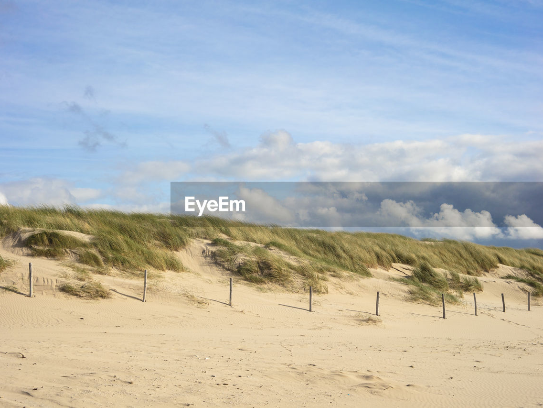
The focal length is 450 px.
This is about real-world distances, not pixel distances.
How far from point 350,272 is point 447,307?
15.2 feet

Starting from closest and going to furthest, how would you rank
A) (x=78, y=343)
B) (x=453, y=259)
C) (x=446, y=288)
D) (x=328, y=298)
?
(x=78, y=343) → (x=328, y=298) → (x=446, y=288) → (x=453, y=259)

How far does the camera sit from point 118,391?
6718mm

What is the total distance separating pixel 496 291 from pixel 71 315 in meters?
23.0

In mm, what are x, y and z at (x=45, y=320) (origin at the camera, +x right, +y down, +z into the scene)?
(-6536, 3368, 12889)

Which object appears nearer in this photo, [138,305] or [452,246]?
[138,305]

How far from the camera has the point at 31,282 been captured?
14457 mm

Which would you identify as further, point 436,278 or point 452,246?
point 452,246

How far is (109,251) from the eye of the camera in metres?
17.9

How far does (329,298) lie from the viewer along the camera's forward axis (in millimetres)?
19461

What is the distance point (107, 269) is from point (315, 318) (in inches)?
318

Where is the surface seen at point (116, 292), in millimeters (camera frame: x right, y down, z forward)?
(-5408, 3098, 15600)

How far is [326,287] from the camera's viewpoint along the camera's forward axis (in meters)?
20.2

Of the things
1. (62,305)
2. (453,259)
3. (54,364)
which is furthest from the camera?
(453,259)

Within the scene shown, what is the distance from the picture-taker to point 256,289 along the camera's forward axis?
1908 cm

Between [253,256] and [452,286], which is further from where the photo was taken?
[452,286]

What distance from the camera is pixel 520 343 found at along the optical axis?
14.4 m

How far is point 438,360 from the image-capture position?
10.9m

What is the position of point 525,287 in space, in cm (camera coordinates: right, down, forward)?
(1480, 486, 2666)

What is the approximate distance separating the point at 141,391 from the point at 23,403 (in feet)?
5.32

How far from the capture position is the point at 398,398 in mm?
7466

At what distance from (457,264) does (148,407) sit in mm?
28403

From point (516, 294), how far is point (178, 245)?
19.3 m
